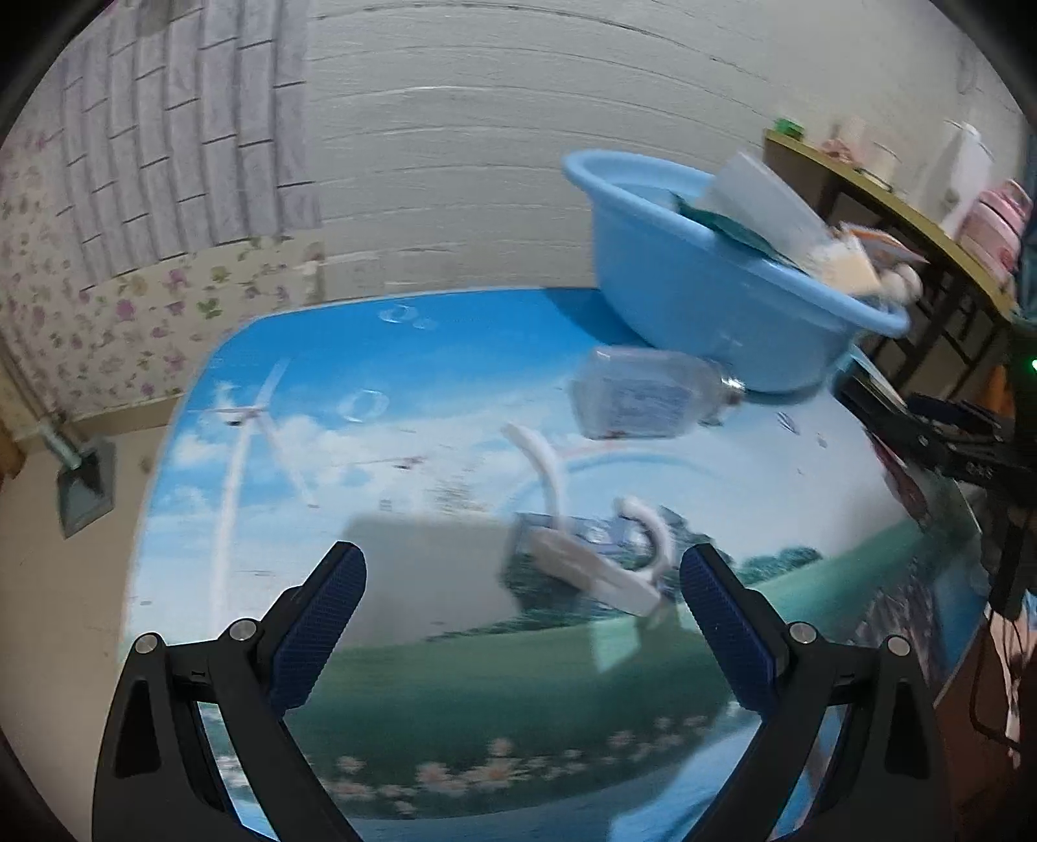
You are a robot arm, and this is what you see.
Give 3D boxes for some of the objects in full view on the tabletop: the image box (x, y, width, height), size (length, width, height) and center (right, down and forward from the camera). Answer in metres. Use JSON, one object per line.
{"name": "white plastic hook", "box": [502, 424, 173, 192], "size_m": [0.089, 0.054, 0.016], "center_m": [0.021, 0.034, 0.146]}

